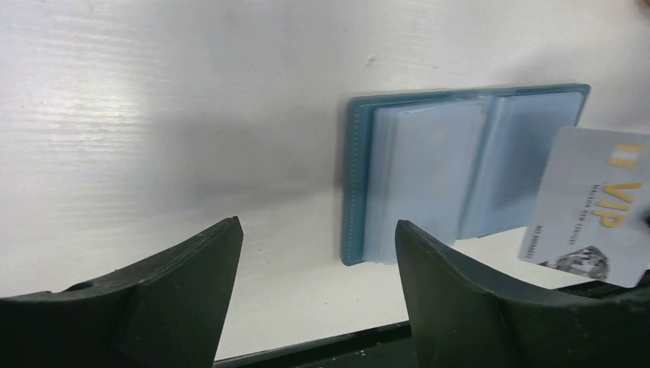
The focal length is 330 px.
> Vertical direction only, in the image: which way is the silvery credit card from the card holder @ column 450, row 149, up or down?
down
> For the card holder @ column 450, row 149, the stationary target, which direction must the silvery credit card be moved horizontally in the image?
left
